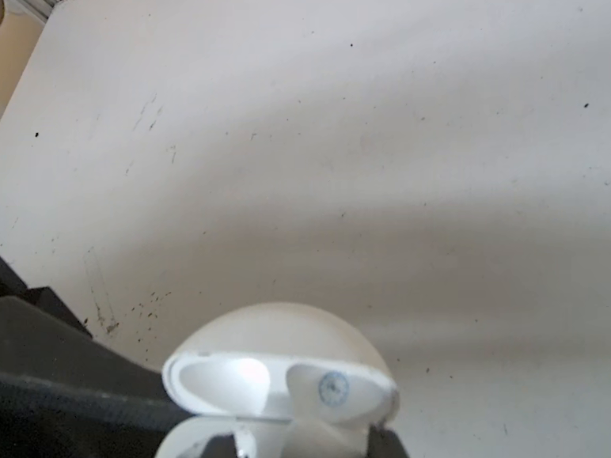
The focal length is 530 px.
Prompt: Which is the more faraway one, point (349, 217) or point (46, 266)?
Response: The more distant is point (46, 266).

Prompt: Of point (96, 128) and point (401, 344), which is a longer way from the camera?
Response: Point (96, 128) is the more distant one.

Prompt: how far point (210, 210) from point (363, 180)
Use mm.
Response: Approximately 120 millimeters.

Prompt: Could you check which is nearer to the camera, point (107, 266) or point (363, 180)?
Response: Point (363, 180), by the look of it.

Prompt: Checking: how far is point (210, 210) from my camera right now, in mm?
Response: Roughly 373 millimeters.

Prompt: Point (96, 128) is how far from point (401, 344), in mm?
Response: Somewhere around 383 millimeters.

